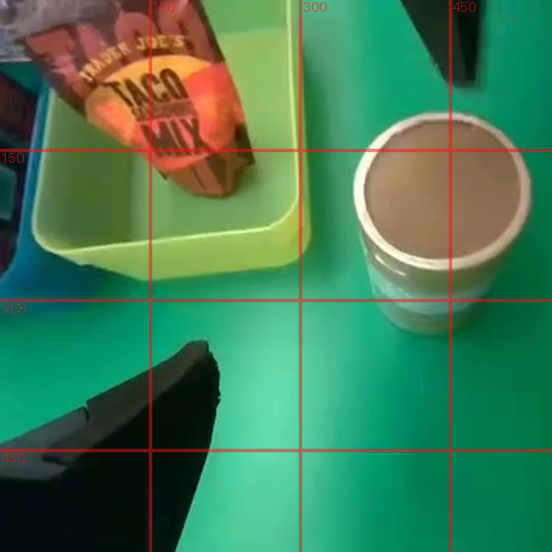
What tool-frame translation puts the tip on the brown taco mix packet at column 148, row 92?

104 mm left, 59 mm up and 149 mm forward

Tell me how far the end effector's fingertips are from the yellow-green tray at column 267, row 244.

approx. 143 mm

